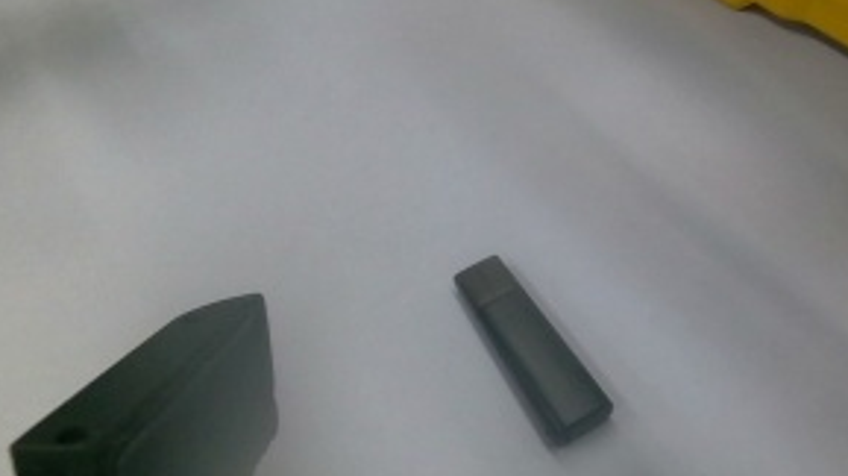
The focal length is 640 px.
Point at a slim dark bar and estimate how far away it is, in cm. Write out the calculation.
Position in the image: (564, 398)
Edge pixels: (505, 364), (556, 330)
Apparent size = √((556 - 505)² + (364 - 330)²) = 61 px
Real size ≈ 1.7 cm
Depth = focal length × real size / apparent size = 640 × 1.7 / 61 = 17.8 cm
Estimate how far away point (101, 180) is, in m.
0.250
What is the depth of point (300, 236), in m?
0.221
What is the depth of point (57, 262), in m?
0.226
